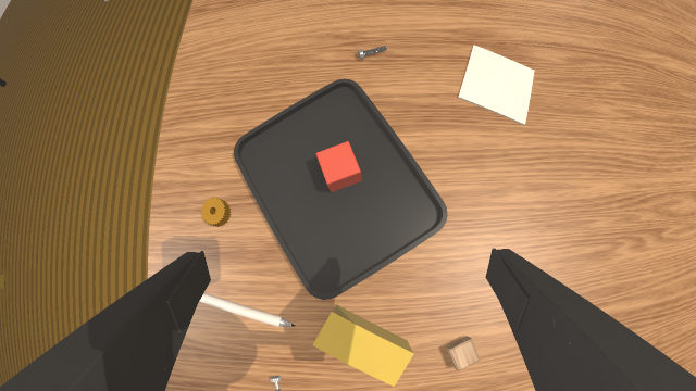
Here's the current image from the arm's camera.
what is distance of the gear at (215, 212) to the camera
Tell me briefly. 288 mm, roughly.
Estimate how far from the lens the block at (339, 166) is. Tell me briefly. Approximately 269 mm.
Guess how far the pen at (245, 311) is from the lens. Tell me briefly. 270 mm, roughly.
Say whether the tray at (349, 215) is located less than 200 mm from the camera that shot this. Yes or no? No
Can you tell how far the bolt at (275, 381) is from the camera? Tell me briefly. Approximately 254 mm.
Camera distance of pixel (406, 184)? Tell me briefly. 293 mm, roughly.
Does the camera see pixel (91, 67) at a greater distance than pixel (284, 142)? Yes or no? Yes
